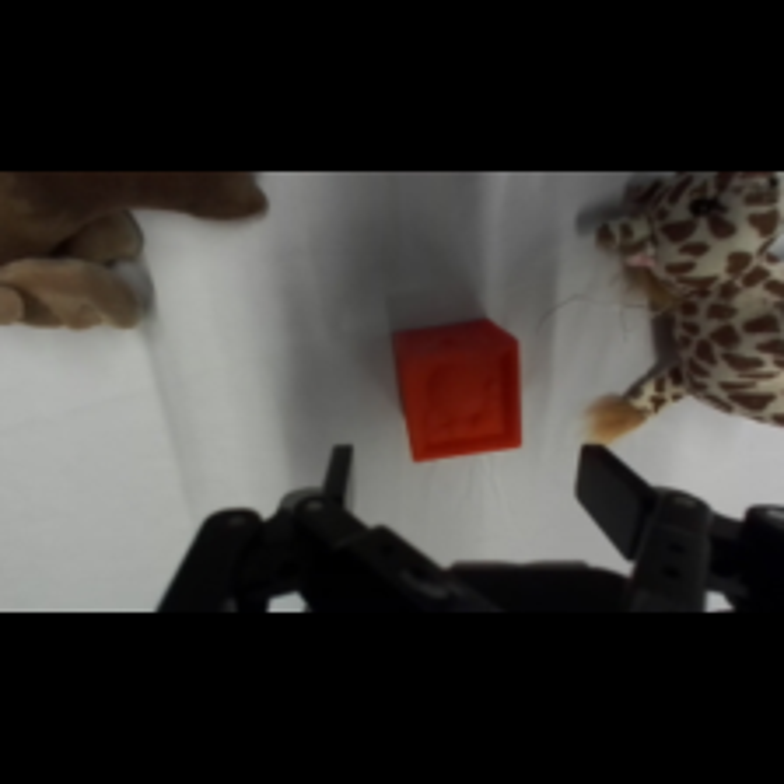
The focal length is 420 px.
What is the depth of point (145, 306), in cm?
23.4
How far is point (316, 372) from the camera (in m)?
0.25
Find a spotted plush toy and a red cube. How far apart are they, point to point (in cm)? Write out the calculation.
Spotted plush toy: pixel (701, 288), depth ~ 20.0 cm
Red cube: pixel (456, 390), depth ~ 20.1 cm
Offset across the image ~ 12.5 cm
Depth offset = 20.1 - 20.0 = 0.1 cm
Distance = sqrt(offset across the image**2 + depth offset**2) = sqrt(12.5**2 + 0.1**2) = 12.5 cm
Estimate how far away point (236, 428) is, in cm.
26.1
